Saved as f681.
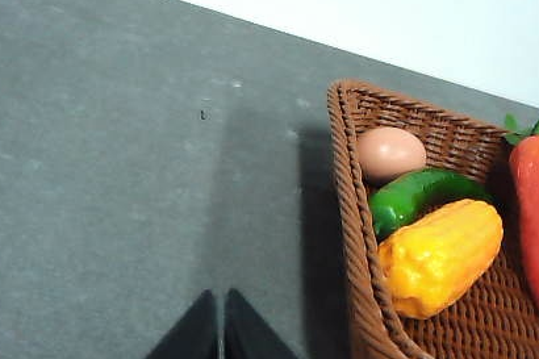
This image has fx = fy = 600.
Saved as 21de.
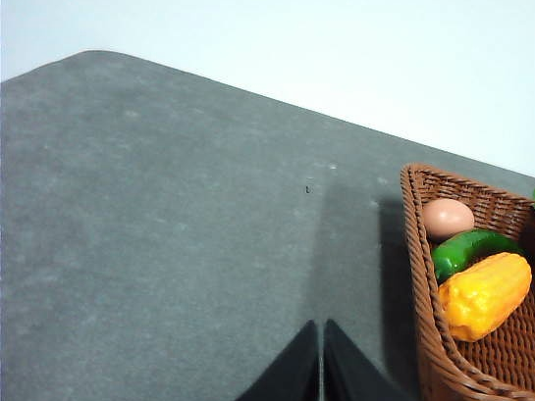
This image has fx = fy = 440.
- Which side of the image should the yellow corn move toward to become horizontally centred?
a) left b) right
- a) left
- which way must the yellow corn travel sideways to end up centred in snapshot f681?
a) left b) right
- a) left
